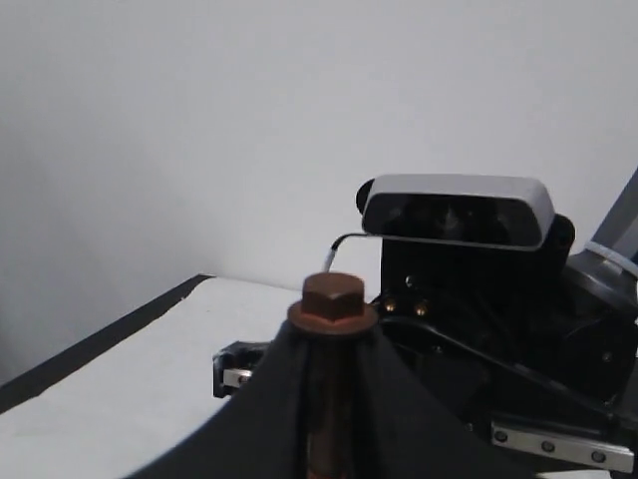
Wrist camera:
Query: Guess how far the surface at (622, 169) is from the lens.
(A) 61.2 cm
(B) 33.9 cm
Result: A
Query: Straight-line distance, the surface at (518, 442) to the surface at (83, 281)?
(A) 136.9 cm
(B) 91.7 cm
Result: B
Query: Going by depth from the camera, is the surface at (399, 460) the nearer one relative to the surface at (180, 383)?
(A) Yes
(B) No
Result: A
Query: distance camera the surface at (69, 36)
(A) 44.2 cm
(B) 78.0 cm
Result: B
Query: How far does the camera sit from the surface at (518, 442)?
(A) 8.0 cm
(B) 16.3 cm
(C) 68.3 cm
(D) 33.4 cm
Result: B
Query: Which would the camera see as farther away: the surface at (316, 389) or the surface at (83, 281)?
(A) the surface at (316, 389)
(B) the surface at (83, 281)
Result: B
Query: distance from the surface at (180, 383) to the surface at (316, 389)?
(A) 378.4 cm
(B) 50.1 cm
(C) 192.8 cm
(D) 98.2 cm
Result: B
